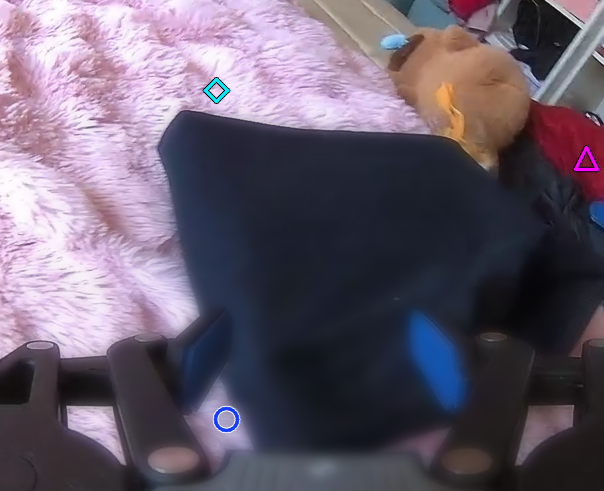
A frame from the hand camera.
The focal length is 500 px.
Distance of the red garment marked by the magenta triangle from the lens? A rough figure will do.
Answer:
57 cm.
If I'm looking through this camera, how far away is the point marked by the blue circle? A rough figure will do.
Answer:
21 cm.
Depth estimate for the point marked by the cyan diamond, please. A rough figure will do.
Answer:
38 cm.
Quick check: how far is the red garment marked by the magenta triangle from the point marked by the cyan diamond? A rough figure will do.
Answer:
48 cm.
